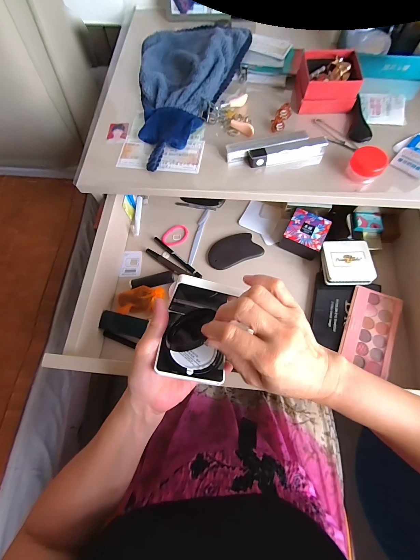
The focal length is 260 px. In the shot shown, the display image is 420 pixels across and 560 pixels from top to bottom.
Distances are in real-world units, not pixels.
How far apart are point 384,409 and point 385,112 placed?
467 mm

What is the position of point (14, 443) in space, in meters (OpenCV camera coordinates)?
(-0.401, 0.335, 0.525)

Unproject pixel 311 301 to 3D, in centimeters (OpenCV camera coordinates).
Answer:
(18.0, 3.8, 45.6)

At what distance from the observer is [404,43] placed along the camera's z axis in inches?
18.27

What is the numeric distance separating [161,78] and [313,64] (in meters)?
0.267

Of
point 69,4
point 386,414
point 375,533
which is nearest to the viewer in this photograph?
point 386,414

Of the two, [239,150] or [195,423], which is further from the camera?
[195,423]

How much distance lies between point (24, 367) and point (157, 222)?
1.454 ft

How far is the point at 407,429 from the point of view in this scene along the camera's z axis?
0.228m

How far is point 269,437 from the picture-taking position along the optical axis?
47.5 centimetres

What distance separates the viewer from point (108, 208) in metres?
0.448

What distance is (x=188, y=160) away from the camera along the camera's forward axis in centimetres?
42.3

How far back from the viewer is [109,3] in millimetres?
598

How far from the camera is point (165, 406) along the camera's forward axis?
0.285 meters

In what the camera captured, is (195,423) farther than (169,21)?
No

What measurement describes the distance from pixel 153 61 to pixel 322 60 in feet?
1.015

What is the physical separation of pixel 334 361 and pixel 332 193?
277 millimetres

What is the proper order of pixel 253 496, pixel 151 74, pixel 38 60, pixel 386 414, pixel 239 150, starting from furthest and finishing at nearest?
pixel 38 60 → pixel 151 74 → pixel 239 150 → pixel 253 496 → pixel 386 414

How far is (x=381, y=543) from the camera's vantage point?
2.643 ft

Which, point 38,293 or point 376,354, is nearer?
point 376,354

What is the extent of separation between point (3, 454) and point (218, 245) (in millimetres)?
604

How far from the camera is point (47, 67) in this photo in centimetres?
54.3

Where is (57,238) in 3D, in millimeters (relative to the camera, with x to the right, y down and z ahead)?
(-413, -112, 692)
